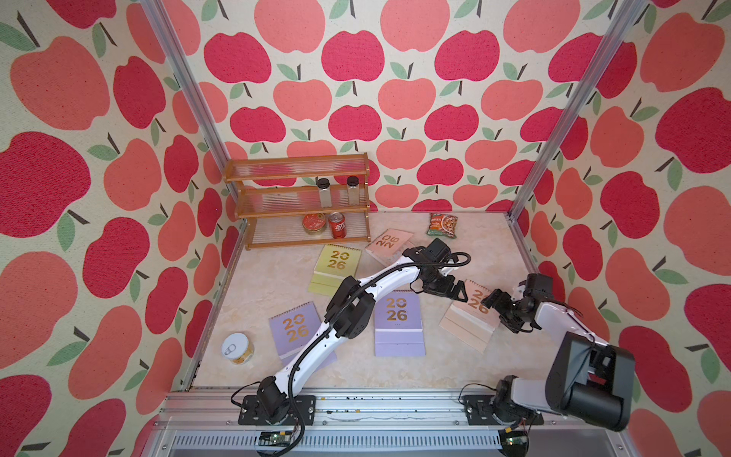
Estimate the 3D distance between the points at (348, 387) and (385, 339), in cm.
17.6
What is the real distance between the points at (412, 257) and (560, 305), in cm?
35.3
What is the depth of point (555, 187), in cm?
100.1
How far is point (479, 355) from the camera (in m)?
0.846
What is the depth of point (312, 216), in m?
1.144
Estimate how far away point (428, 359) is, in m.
0.840
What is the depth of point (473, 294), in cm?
96.3
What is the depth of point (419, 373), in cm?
81.7
